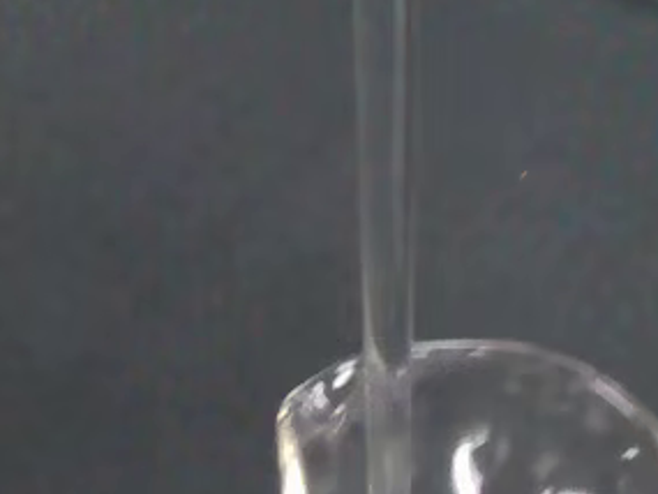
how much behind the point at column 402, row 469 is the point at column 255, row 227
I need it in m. 0.142
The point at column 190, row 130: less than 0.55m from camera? Yes
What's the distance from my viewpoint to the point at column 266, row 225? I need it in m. 0.403
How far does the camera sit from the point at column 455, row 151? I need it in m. 0.429
